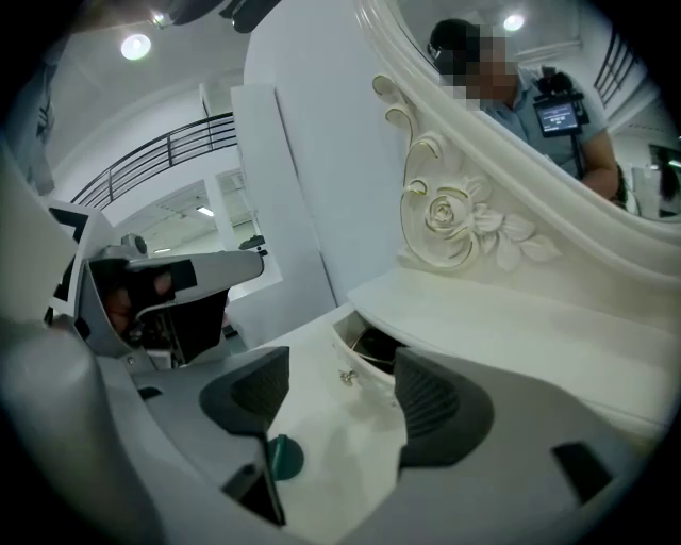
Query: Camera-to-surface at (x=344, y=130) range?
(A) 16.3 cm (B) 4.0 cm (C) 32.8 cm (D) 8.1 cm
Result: C
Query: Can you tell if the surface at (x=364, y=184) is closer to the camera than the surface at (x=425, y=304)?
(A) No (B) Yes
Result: A
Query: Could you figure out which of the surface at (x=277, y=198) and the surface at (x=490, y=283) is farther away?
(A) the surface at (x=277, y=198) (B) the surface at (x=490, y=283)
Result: A
